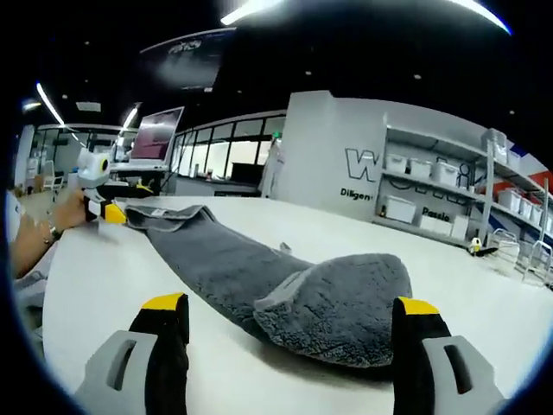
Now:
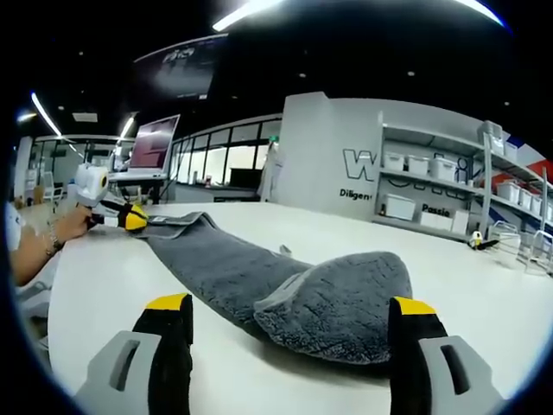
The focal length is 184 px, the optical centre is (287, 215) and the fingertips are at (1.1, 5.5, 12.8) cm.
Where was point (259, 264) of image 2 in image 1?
[258, 260]
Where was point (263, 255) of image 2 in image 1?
[262, 251]
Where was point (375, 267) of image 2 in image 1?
[376, 269]
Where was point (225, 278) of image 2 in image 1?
[224, 273]
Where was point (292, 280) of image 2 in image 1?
[292, 279]
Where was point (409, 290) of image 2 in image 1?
[410, 293]
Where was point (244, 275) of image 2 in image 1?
[243, 270]
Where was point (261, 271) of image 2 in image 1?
[260, 267]
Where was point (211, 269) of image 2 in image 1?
[209, 263]
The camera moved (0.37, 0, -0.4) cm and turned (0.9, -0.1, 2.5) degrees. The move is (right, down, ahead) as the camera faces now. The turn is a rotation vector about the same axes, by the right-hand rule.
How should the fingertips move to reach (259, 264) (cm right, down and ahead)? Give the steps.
Same point in image 1: (258, 260)
Lens distortion: small
With the camera's turn undone = (258, 260) rotated by (-0.9, 0.1, -2.5) degrees = (260, 264)
Shift in x = 260 - 259 = 1 px, too small to triangulate
Estimated depth ≈ 26.1 cm
Right of the camera ≈ -4.2 cm
Down from the camera ≈ 7.3 cm
From the fingertips = (right, down, depth) - fingertips = (-4.2, 7.3, 26.1) - (1.1, 5.5, 12.8) = (-5.3, 1.8, 13.3) cm
Would closing now pinch that exact spot? no
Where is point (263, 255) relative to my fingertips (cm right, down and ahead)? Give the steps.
Same point in image 1: (262, 251)
Lens distortion: small
With the camera's turn undone = (262, 251) rotated by (-0.9, 0.1, -2.5) degrees = (264, 255)
Shift in x = 264 - 263 = 1 px, too small to triangulate
Estimated depth ≈ 29.9 cm
Right of the camera ≈ -4.1 cm
Down from the camera ≈ 6.7 cm
From the fingertips = (right, down, depth) - fingertips = (-4.1, 6.7, 29.9) - (1.1, 5.5, 12.8) = (-5.2, 1.2, 17.1) cm
Would closing now pinch that exact spot? no
